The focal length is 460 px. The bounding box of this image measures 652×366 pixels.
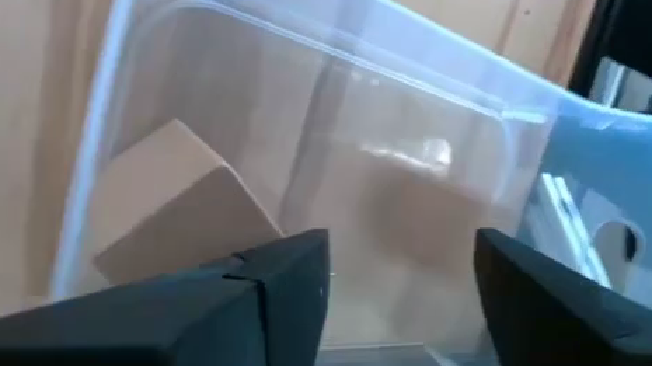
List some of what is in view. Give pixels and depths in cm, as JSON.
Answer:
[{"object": "tan block", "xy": [174, 208], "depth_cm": 8.7}]

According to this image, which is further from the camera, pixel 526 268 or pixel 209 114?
pixel 209 114

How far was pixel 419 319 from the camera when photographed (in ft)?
0.731

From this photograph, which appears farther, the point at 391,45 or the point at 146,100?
the point at 391,45

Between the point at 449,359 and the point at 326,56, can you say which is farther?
the point at 449,359

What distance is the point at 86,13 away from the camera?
0.127m

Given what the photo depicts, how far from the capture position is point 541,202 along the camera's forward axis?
23.9cm

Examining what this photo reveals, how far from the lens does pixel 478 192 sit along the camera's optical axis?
219mm

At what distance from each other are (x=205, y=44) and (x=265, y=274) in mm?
93

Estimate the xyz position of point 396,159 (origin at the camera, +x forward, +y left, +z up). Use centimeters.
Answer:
(18.9, -3.0, 1.0)

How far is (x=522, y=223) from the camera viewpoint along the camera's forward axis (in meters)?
0.243

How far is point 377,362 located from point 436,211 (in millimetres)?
76

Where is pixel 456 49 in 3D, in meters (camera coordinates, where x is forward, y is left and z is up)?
(0.188, -0.056, 0.057)

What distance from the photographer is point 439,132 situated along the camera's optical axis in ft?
0.645

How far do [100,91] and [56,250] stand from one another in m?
0.049

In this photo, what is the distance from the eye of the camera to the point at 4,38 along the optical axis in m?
0.121

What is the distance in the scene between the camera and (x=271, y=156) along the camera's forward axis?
16.3cm

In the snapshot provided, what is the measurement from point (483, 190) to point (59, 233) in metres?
0.176
